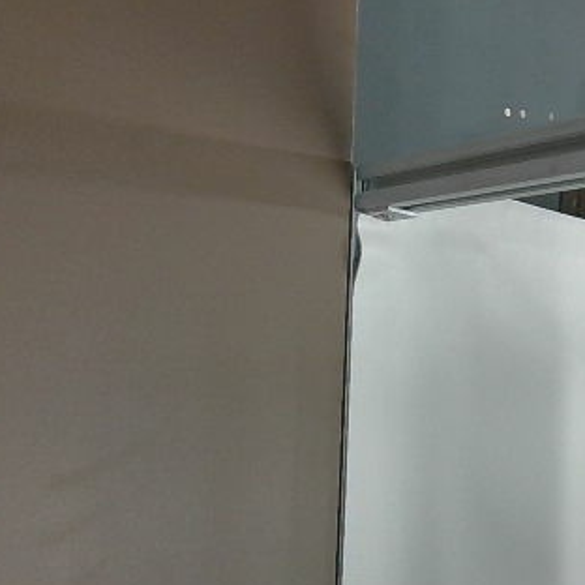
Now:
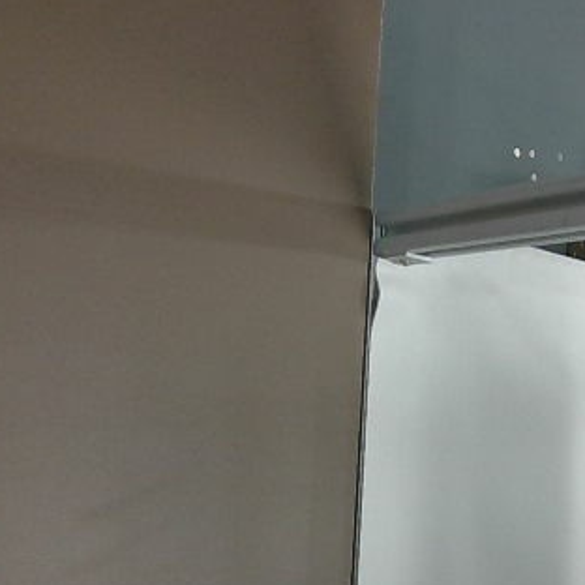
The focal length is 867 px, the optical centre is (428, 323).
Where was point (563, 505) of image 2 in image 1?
[555, 466]
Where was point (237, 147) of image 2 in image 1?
[207, 96]
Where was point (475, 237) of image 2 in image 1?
[459, 188]
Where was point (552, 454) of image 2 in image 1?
[543, 415]
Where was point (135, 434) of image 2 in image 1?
[106, 398]
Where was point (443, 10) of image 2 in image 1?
out of view
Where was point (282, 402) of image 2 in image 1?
[261, 363]
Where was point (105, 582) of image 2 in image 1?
[78, 551]
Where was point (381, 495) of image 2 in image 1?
[367, 459]
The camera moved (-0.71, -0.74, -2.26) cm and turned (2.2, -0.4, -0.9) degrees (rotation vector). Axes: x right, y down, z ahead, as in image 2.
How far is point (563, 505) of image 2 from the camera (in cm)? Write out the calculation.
In image 1: (555, 466)
Lens distortion: small
Without the rotation = (555, 466) rotated by (-2.2, 0.4, 0.9) degrees = (560, 503)
Disparity in x = 560 - 563 = -3 px, too small to triangulate
Estimated depth ≈ 81.7 cm
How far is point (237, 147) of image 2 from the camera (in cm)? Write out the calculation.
In image 1: (207, 96)
Lens distortion: small
Without the rotation = (207, 96) rotated by (-2.2, 0.4, 0.9) degrees = (219, 128)
Disparity in y = 128 - 147 = -19 px
Pixels from centre = 128 - 323 = -195 px
Depth = (focal length * move down - pixels from centre * move ahead) / disparity = (867 * (-0.74) - (-195) * (-2.26)) / (-19) = (-641.58 - 440.7) / (-19) = -1082.28 / (-19) = 57.0 cm
